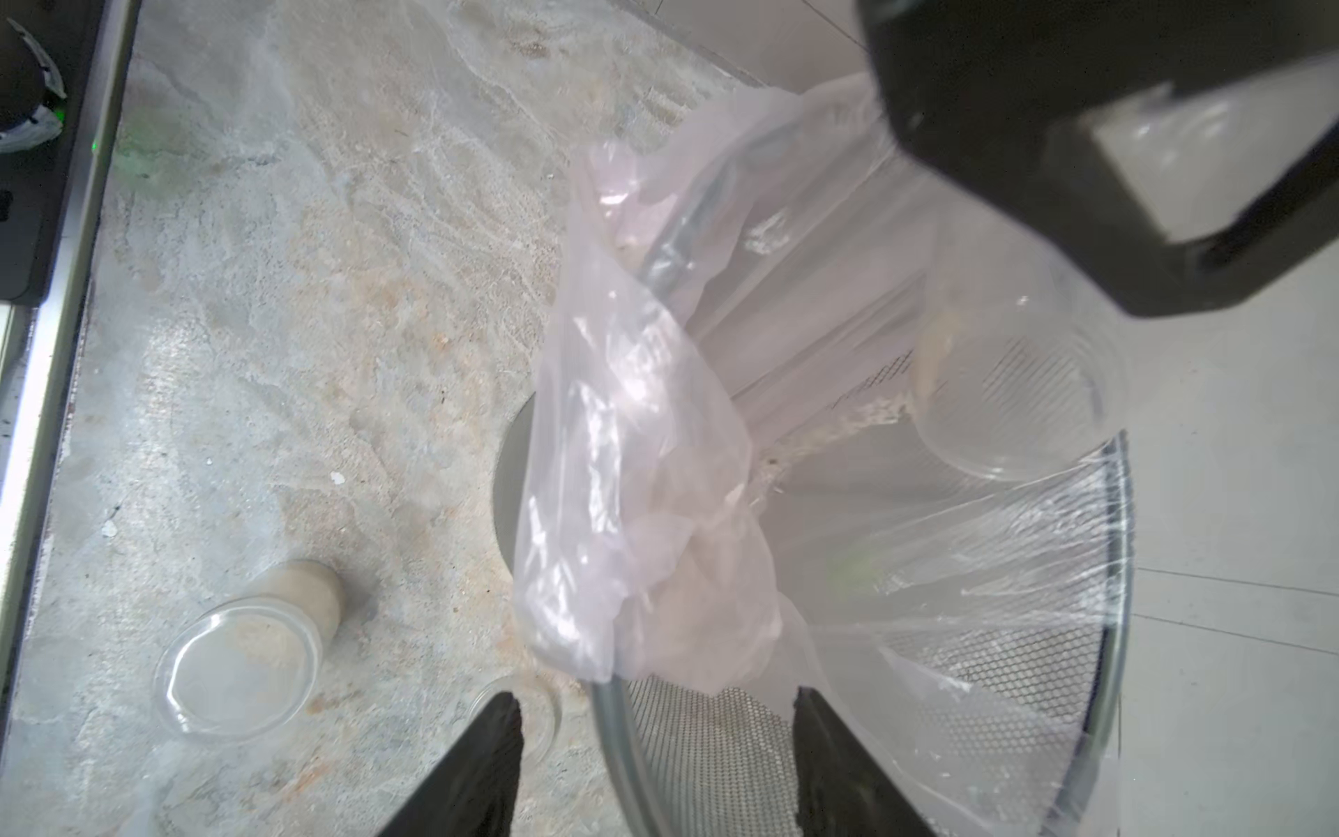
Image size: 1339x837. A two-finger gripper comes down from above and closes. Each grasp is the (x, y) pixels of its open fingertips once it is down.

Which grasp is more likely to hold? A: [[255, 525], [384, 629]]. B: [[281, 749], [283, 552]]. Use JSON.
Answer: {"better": "B", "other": "slips"}

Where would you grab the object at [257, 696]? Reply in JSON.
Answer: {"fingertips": [[178, 608], [333, 695]]}

